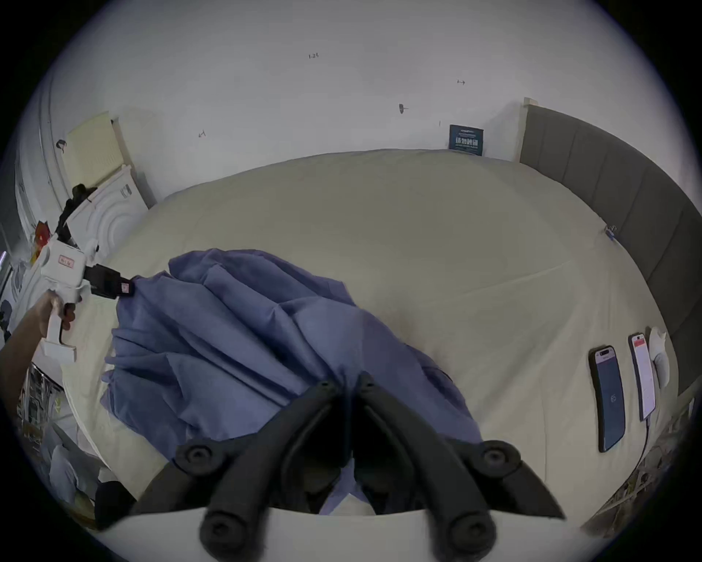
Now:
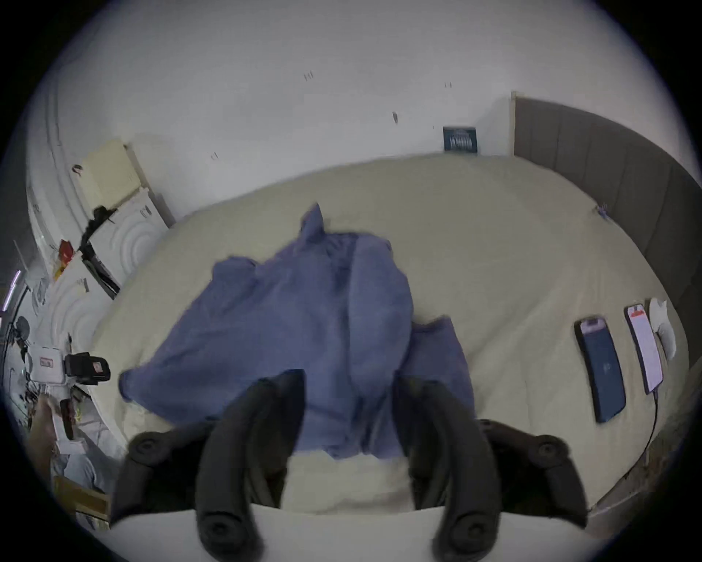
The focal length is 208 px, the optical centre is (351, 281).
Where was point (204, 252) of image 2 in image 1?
[181, 240]
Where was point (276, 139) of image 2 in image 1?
[270, 120]
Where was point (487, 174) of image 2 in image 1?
[496, 179]
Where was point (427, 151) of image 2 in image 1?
[432, 147]
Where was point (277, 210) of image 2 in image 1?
[265, 197]
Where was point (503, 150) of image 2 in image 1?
[509, 155]
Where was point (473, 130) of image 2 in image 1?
[480, 131]
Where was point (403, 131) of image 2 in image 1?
[407, 124]
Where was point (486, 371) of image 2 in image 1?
[509, 408]
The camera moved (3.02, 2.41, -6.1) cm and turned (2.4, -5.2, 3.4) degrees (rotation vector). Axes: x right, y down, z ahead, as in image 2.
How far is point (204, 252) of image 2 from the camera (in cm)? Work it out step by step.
Match in image 1: (181, 240)
Lens distortion: too large to triangulate
Depth ≈ 53.4 cm
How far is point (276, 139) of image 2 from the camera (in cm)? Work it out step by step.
Match in image 1: (270, 120)
Lens distortion: too large to triangulate
Depth ≈ 82.6 cm
